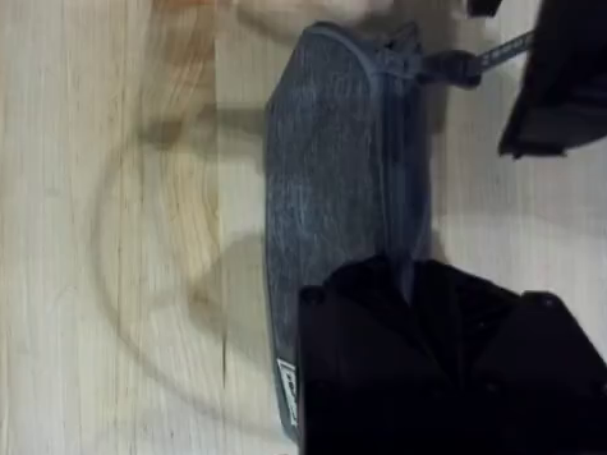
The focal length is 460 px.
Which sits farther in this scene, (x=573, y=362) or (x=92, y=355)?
(x=92, y=355)

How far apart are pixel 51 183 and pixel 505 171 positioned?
0.897ft

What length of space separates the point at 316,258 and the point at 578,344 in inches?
3.98

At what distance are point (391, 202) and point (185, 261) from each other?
0.146 metres

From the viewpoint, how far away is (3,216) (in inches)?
11.12

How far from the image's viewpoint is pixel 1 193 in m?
0.282

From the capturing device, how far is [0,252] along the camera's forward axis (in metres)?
0.283

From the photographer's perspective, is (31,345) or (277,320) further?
(31,345)

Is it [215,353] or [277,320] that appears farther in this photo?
[215,353]

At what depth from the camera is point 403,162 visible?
0.189 metres

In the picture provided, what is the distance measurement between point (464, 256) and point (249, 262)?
12.9cm

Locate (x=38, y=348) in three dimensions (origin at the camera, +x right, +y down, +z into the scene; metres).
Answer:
(-0.166, 0.076, 0.285)

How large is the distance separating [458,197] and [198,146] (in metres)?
0.158

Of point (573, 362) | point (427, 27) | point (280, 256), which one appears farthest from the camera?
point (427, 27)

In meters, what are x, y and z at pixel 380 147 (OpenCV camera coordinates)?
(0.031, -0.032, 0.189)

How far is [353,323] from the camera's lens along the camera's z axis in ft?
0.478

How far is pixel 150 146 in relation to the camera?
0.280 metres

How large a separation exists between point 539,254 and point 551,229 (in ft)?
0.054

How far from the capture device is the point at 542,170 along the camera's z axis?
27.8cm

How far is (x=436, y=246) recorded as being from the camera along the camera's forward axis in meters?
0.280

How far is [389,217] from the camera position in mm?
188

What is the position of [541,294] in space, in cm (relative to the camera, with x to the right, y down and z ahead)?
(8.1, 2.3, 16.1)

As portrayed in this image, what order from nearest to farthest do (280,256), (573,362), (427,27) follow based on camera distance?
(573,362)
(280,256)
(427,27)
